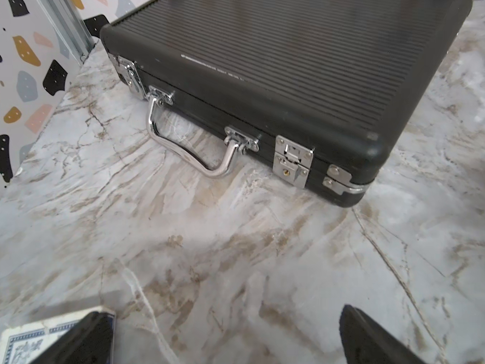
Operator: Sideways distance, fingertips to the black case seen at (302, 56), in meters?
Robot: right 0.059
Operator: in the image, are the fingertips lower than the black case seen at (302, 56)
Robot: yes
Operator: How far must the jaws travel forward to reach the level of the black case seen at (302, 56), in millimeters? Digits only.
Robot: 146
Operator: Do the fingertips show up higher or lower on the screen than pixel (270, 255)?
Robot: lower
